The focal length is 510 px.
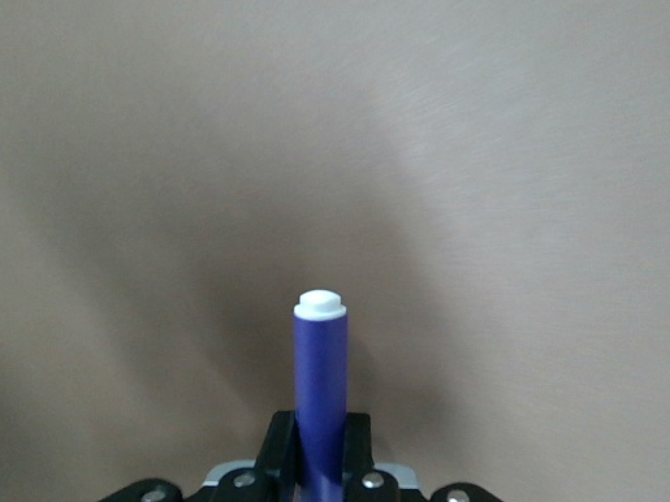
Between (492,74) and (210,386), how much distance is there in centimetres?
13.6

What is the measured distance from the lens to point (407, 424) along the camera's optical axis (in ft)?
0.553

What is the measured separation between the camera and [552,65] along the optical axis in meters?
0.150

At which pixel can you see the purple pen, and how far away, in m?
(319, 380), 0.144 m

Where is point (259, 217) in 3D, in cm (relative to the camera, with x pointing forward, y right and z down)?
(16.4, -2.4, -1.1)

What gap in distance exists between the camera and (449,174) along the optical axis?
157 mm

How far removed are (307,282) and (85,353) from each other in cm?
8.1

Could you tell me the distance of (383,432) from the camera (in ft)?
0.557

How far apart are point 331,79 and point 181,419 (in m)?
0.124

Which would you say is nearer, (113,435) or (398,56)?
(398,56)

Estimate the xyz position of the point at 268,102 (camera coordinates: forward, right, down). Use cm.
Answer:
(15.9, -2.1, -4.7)

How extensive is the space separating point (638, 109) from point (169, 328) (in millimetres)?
165

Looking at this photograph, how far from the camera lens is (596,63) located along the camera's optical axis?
149mm

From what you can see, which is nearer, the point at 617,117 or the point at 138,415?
the point at 617,117

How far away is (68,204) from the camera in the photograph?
0.168 m

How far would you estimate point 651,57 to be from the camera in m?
0.148

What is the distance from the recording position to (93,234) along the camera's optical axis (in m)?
0.169
